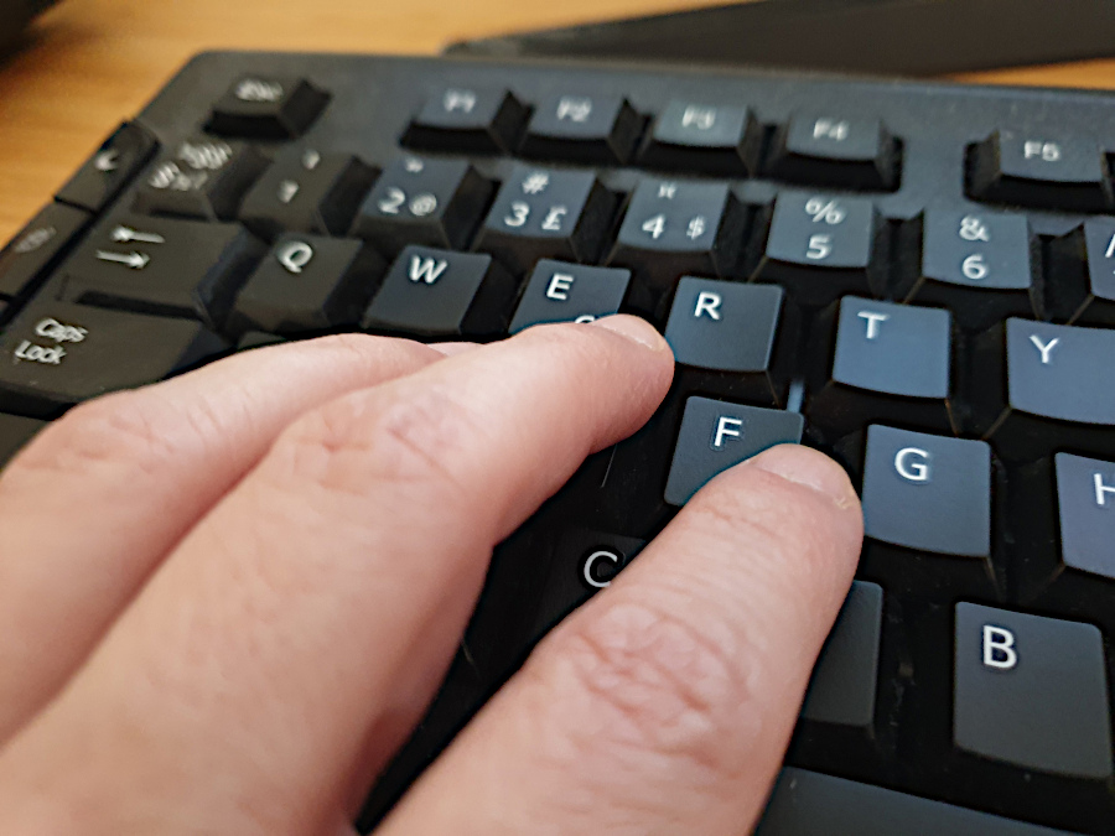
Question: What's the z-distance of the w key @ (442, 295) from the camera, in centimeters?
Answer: 12 cm.

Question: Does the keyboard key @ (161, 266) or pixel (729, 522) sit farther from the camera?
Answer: It would be the keyboard key @ (161, 266).

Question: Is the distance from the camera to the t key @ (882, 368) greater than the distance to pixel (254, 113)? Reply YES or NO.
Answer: NO

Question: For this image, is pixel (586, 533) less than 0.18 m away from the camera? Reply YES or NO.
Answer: YES

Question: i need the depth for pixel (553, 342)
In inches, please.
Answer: About 4 in.

